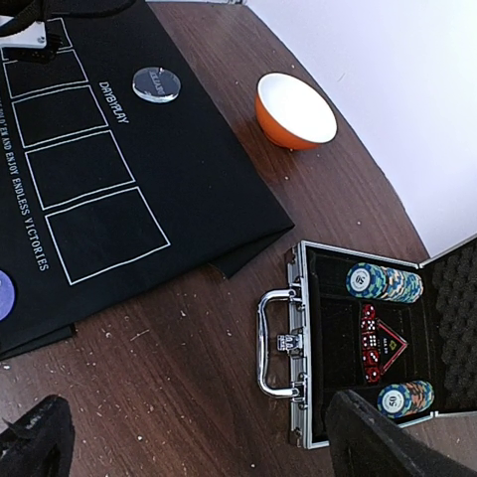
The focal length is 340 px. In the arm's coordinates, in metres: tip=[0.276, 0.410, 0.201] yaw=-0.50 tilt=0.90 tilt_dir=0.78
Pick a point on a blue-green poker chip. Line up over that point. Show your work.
Blue-green poker chip: at (366, 278)
Spot straight below the gripper: (124, 397)
Offset right in the image ~ 0.254 m
Offset up in the image ~ 0.113 m
Image right, in the arm's axes = (cos(yaw), sin(yaw)) = (cos(-0.50), sin(-0.50)) = (0.878, -0.479)
Image up, in the arm's axes = (-sin(yaw), cos(yaw)) = (0.479, 0.878)
Move = offset right * image right + offset up * image up = 0.254 * (0.878, -0.479) + 0.113 * (0.479, 0.878) = (0.277, -0.022) m
Target = tip + move = (0.276, 0.410) + (0.277, -0.022) = (0.553, 0.388) m
Length of the move = sqrt(0.277**2 + (-0.022)**2) = 0.278 m
Lined up already (within 0.02 m)? 0.278 >= 0.02, so no
